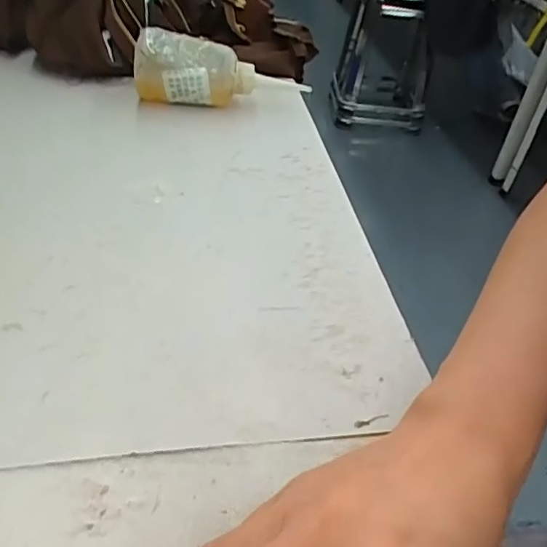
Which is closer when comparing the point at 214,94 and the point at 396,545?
the point at 396,545

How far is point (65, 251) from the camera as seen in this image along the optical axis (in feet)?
1.275

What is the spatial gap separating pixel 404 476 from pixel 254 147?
362 mm

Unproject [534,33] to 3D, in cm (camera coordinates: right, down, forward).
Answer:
(75.5, -69.2, 163.8)

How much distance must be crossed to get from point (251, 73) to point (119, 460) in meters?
0.405

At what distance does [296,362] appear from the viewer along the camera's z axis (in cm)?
32.5

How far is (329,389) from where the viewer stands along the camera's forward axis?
0.312 metres

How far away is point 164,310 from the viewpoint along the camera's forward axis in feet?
1.152

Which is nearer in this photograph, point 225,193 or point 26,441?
point 26,441

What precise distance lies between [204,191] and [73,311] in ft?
0.517

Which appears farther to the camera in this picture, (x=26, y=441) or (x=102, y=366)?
(x=102, y=366)

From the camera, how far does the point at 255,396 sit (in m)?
0.302

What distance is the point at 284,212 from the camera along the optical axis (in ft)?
1.454

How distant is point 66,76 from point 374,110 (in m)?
1.604

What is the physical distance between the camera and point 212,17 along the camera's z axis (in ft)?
2.093

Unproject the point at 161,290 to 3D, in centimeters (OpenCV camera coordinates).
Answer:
(-7.2, 1.1, 36.4)

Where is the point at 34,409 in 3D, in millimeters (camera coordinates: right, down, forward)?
(-121, 69, 286)

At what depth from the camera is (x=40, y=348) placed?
319mm

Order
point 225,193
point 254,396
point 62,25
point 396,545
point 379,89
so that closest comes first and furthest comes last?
1. point 396,545
2. point 254,396
3. point 225,193
4. point 62,25
5. point 379,89

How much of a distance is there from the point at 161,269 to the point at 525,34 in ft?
5.648

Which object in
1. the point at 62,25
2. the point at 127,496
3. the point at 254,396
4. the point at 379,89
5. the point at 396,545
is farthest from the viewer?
the point at 379,89

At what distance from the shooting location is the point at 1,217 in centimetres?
40.8

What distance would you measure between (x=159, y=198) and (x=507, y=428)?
12.00 inches
